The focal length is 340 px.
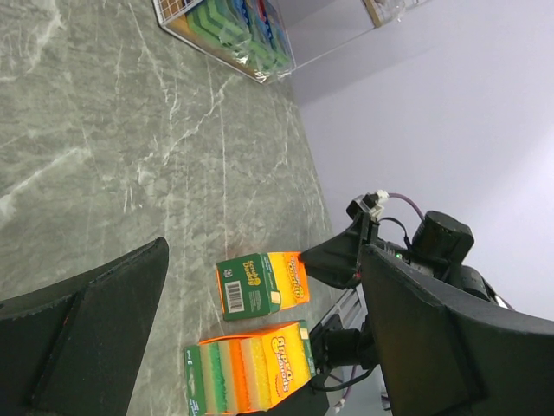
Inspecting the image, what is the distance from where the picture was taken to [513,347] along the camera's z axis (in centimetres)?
5.3

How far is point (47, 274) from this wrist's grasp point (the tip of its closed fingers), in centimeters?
19.8

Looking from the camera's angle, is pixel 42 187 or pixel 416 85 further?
pixel 416 85

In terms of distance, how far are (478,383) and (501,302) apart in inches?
20.25

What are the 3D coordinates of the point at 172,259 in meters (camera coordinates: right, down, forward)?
(-0.112, 0.053, 0.367)

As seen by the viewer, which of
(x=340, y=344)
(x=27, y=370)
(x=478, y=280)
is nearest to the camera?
(x=27, y=370)

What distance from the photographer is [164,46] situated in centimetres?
45.1

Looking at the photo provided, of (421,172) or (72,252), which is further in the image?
(421,172)

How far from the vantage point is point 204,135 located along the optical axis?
48.1 cm

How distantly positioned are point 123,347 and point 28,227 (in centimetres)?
19.9

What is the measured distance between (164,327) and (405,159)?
0.676 meters

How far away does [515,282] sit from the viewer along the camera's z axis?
72.9cm

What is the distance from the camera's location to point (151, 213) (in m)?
0.358

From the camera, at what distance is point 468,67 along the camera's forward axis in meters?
0.733

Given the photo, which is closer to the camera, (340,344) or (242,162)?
(242,162)

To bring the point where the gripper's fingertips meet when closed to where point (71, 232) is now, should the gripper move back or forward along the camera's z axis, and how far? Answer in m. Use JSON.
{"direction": "forward", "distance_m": 0.128}

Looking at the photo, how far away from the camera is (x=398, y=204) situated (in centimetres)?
82.2

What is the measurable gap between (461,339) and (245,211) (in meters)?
0.462

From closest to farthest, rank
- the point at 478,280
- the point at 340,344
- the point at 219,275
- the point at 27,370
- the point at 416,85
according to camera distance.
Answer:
the point at 27,370 < the point at 219,275 < the point at 478,280 < the point at 340,344 < the point at 416,85

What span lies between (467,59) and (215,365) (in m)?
0.788

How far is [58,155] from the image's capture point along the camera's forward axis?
0.285 meters

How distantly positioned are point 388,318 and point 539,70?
2.688ft

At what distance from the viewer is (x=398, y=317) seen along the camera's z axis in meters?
0.102

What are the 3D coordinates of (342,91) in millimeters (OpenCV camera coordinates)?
(170, -302, 860)

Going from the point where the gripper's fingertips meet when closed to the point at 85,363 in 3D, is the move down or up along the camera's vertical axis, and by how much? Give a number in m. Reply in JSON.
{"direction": "down", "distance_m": 0.022}

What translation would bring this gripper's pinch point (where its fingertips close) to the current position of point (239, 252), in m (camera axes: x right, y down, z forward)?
(-0.045, 0.042, 0.329)

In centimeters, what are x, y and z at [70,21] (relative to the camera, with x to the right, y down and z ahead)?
(-20.3, -18.7, 33.1)
